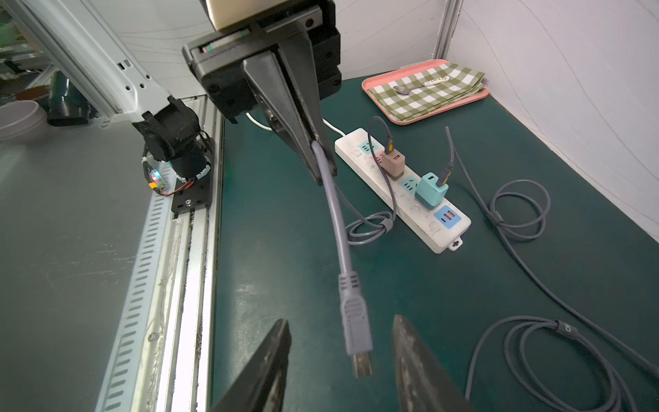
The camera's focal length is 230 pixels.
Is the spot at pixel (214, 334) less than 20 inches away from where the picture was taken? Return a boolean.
True
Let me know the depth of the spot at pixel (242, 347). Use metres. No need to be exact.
0.32 metres.
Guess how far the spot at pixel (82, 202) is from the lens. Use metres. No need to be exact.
0.47 metres.
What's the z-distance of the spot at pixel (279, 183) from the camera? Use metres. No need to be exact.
0.49 metres.
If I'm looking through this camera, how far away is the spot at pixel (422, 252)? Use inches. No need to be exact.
16 inches.
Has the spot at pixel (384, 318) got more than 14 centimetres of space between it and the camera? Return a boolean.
True
